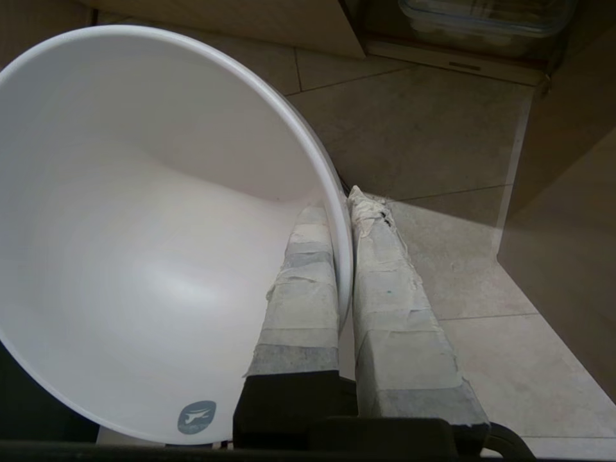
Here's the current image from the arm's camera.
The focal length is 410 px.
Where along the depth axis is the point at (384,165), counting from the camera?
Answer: Somewhere near 111.7 cm.
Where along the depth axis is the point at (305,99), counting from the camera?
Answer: Somewhere near 114.4 cm.
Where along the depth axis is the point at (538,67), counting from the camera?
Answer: Somewhere near 87.8 cm.
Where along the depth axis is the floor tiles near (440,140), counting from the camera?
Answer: Somewhere near 106.9 cm.
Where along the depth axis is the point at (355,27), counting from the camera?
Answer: Somewhere near 81.8 cm.
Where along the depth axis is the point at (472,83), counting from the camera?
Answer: Somewhere near 102.8 cm.
